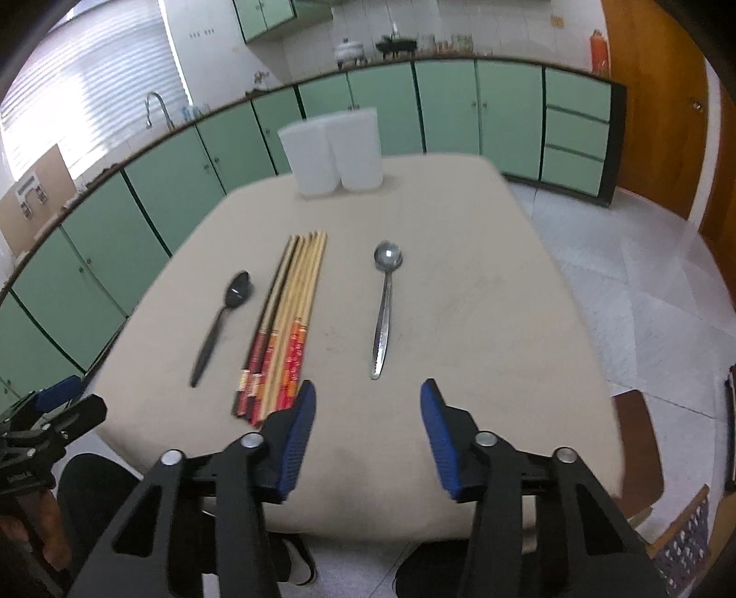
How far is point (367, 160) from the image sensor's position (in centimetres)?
38.0

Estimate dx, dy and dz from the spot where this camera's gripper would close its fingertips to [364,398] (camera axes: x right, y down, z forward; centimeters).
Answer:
(-0.4, 2.2, 5.9)

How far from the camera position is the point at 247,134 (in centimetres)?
143.6

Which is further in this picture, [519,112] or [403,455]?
[519,112]

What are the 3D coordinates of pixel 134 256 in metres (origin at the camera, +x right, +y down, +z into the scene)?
(-1.264, -0.302, 1.112)

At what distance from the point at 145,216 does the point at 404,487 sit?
5.463ft

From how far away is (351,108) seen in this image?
155.2 cm

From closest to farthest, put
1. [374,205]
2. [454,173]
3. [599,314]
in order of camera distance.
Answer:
[374,205], [454,173], [599,314]

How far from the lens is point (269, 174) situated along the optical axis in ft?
5.630

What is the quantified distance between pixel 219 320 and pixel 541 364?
296 mm

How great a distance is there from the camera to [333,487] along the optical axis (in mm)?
149

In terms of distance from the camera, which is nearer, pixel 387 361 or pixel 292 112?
pixel 387 361

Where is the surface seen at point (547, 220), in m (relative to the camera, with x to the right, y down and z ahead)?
(0.871, -0.448, 1.121)

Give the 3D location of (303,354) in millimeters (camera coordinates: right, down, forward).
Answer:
(-52, 34, 223)

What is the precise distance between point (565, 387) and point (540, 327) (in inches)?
2.15

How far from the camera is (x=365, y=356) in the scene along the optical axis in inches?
8.33

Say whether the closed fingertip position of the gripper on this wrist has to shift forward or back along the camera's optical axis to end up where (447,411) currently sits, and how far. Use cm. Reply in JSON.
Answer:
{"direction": "back", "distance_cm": 3.7}

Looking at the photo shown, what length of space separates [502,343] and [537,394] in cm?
4.9

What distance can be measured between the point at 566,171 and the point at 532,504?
1.704 m

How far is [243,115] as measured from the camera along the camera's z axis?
1.347 meters

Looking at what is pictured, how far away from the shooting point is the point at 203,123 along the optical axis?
1141 mm

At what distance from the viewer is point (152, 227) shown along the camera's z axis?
1158 millimetres

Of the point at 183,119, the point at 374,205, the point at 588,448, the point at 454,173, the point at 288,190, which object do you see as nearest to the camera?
the point at 588,448

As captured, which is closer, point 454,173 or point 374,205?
point 374,205

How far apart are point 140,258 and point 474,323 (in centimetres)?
165.4

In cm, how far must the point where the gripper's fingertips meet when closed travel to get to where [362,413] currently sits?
6.0

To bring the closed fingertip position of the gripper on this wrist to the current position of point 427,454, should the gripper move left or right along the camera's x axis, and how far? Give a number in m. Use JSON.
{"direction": "right", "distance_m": 0.035}
